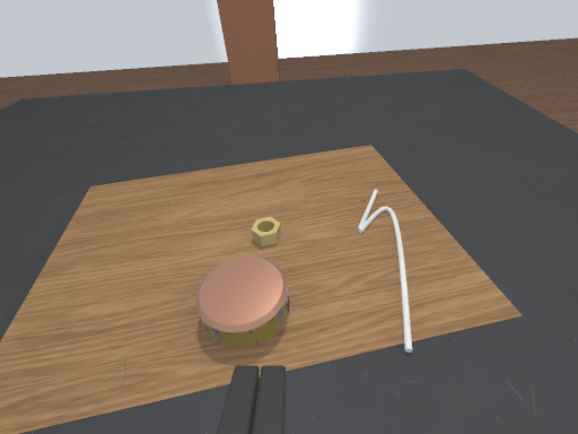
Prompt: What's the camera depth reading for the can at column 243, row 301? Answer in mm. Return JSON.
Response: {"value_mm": 263}

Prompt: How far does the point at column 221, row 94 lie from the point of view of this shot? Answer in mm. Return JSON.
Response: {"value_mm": 834}

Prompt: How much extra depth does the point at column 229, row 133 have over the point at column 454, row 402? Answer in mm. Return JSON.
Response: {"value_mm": 408}

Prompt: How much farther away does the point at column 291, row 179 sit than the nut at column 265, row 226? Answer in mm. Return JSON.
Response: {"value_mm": 96}

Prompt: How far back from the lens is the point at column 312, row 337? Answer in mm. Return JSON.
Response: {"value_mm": 269}

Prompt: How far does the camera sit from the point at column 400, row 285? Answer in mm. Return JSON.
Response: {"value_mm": 305}

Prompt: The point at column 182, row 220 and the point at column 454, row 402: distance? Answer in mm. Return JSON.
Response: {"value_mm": 361}

